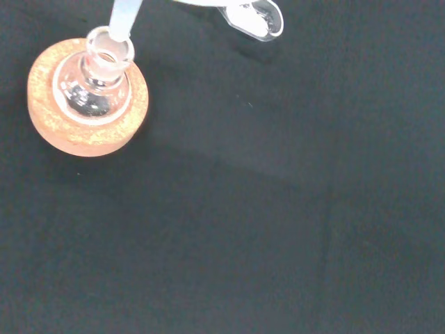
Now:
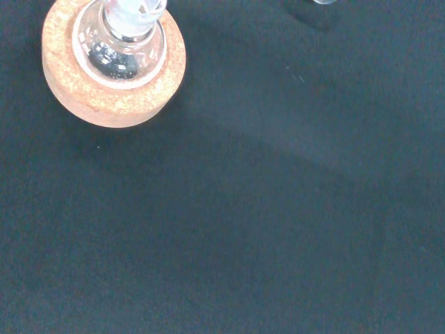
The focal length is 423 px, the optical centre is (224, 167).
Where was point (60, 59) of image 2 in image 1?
[43, 104]
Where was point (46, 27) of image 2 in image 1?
[31, 79]
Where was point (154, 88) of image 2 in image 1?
[122, 122]
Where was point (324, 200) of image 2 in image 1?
[276, 206]
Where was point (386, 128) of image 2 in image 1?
[327, 142]
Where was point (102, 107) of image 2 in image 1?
[80, 141]
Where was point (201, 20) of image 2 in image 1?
[160, 62]
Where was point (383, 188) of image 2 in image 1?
[327, 193]
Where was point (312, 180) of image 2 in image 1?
[264, 190]
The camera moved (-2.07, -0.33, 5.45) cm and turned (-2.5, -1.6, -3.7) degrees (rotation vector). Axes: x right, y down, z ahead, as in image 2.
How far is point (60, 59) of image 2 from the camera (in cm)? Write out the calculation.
Match in image 1: (43, 104)
Lens distortion: small
Corrected for the turn = (43, 104) rotated by (2.5, 1.6, 3.7) degrees = (60, 75)
Parallax in y = 75 − 59 = 16 px
Pixels from centre = 75 − 167 = -92 px
Depth = (focal length × move down − pixels from centre × move ahead) ÷ parallax = (423 × (-0.33) − (-92) × 5.45) ÷ 16 = (-139.59 − (-501.4)) ÷ 16 = 361.81 ÷ 16 = 22.6 cm
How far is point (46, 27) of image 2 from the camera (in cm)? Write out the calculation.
Match in image 1: (31, 79)
Lens distortion: small
Corrected for the turn = (31, 79) rotated by (2.5, 1.6, 3.7) degrees = (50, 49)
Parallax in y = 49 − 27 = 22 px
Pixels from centre = 49 − 167 = -118 px
Depth = (focal length × move down − pixels from centre × move ahead) ÷ parallax = (423 × (-0.33) − (-118) × 5.45) ÷ 22 = (-139.59 − (-643.1)) ÷ 22 = 503.51 ÷ 22 = 22.9 cm
